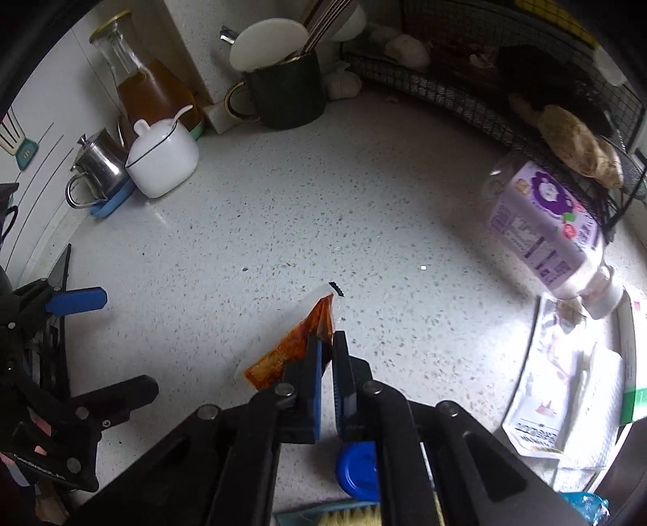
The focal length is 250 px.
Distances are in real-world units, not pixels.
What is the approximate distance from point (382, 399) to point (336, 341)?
44 mm

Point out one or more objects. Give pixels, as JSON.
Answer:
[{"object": "oil bottle", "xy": [145, 85]}, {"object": "empty plastic bottle", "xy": [545, 226]}]

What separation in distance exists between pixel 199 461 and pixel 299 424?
0.033 meters

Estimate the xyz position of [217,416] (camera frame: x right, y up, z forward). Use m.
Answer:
(-0.034, -0.045, 0.066)

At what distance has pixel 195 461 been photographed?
0.152ft

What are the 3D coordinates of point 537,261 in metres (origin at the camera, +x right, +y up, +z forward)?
(0.150, 0.010, 0.126)

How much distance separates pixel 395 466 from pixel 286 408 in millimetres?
41

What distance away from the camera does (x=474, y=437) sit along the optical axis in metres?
0.052

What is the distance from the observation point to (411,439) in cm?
5.3

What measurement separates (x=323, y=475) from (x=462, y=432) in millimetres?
110

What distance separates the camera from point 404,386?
13.7 cm

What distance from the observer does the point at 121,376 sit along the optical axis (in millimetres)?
168

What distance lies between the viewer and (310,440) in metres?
0.066

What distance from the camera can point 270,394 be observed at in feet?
0.248

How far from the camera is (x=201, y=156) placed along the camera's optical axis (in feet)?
0.900
